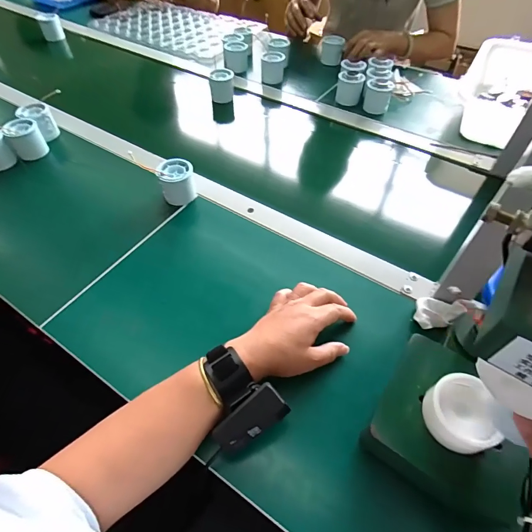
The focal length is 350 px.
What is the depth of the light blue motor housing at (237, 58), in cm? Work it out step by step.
Edges: (236, 41), (236, 74)
Real size ~ 8.1 cm
Size in pixels = 74 - 41 = 33 px
Depth = focal length * real size / size in pixels = 350 * 8.1 / 33 = 85.9 cm
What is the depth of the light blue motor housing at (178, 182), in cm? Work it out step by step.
Edges: (176, 158), (176, 206)
Real size ~ 7.7 cm
Size in pixels = 206 - 158 = 48 px
Depth = focal length * real size / size in pixels = 350 * 7.7 / 48 = 56.1 cm
